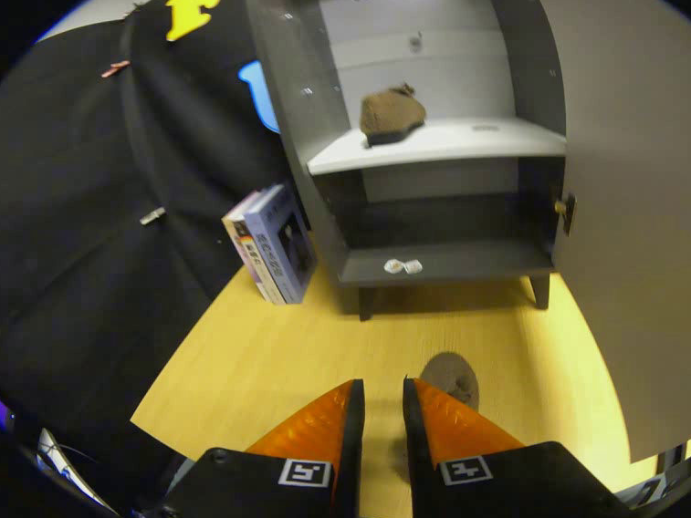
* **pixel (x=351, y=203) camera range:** 23.0 in
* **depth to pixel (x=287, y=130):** 12.7 in
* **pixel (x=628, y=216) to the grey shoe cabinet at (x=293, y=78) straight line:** 16.7 in
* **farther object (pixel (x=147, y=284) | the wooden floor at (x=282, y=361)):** Pixel (x=147, y=284)
